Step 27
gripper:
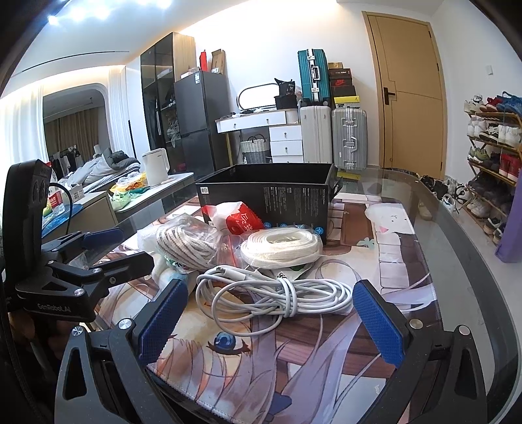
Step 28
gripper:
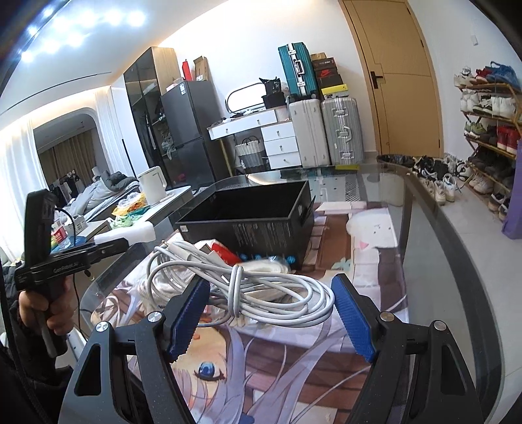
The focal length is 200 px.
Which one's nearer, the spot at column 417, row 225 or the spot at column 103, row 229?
The spot at column 417, row 225.
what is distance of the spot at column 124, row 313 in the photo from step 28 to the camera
Around 8.7 inches.
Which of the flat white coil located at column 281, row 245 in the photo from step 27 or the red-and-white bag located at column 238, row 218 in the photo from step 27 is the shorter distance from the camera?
The flat white coil.
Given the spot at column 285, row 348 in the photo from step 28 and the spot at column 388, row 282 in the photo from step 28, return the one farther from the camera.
The spot at column 388, row 282 in the photo from step 28.
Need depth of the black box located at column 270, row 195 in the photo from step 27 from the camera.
Around 9.0 inches.
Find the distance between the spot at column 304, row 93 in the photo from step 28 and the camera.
Around 63.1 inches.
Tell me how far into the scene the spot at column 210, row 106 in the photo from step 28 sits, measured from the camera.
Around 85.0 inches.
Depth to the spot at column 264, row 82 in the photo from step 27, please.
Around 79.3 inches.
